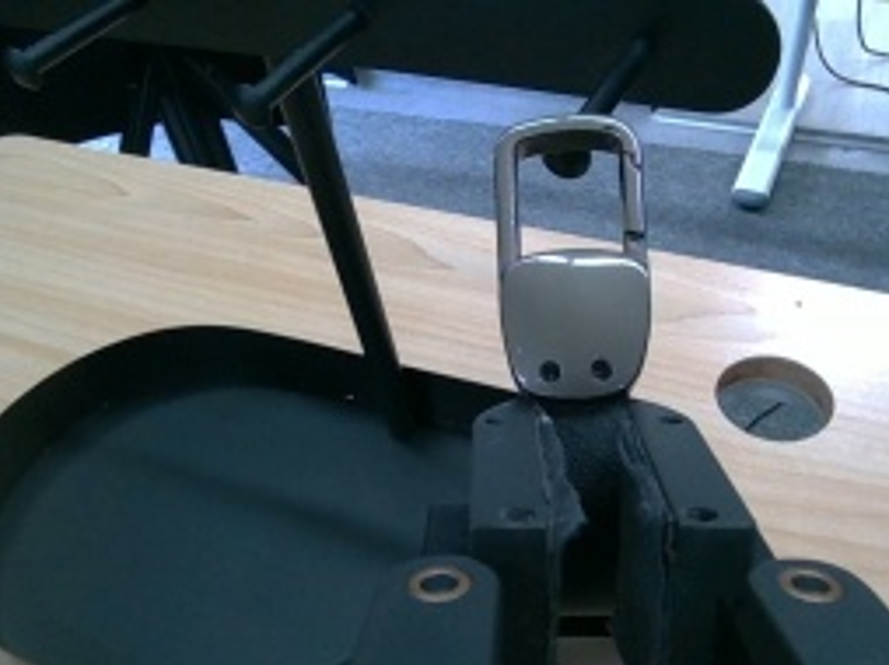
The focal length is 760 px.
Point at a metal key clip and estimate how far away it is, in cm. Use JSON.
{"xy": [572, 292], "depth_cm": 11.1}
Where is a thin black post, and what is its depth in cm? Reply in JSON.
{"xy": [306, 110], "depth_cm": 20.6}
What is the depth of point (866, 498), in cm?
29.5
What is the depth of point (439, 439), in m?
0.32
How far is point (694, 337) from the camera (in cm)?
35.8
